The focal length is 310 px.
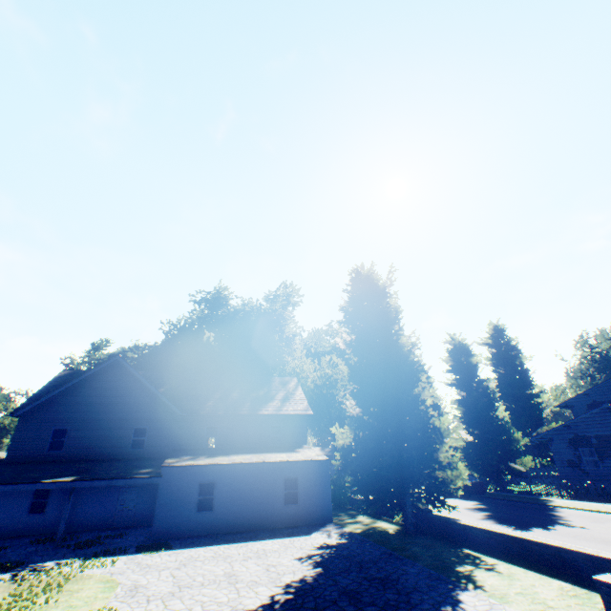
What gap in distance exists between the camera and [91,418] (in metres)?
21.8

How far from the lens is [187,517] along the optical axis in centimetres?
1688

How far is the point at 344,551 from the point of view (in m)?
12.8

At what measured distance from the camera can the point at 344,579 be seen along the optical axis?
9.88 metres

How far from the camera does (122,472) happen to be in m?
17.8

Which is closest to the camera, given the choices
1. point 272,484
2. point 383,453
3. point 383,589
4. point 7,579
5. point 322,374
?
point 383,589

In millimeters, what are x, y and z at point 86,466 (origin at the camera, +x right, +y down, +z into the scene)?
(-13559, 9955, 18906)

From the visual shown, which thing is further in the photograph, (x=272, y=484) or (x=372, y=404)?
(x=272, y=484)

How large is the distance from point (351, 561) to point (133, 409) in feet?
60.8

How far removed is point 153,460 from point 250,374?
1446cm

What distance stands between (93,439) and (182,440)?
5.90 metres

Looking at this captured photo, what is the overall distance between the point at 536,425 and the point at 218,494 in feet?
173

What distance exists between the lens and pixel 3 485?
1540cm

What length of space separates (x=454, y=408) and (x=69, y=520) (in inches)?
1330

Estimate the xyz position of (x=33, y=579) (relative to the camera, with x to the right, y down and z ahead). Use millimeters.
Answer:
(-9696, 9799, 10906)

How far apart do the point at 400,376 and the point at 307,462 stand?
8368mm

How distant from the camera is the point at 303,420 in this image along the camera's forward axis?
84.5ft

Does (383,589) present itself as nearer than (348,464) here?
Yes

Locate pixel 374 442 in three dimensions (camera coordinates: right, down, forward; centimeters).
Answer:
(374, 740, 1650)

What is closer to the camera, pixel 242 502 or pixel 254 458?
pixel 242 502

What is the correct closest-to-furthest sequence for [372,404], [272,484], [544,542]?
[544,542], [372,404], [272,484]

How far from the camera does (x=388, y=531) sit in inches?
624

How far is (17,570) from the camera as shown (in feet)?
39.4
